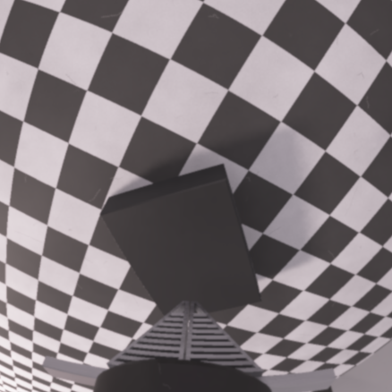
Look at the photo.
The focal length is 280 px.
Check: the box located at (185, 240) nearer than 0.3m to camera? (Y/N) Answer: Y.
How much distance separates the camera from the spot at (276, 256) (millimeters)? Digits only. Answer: 200
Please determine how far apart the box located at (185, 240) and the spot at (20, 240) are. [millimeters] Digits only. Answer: 142
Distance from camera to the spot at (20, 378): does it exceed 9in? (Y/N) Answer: Y.
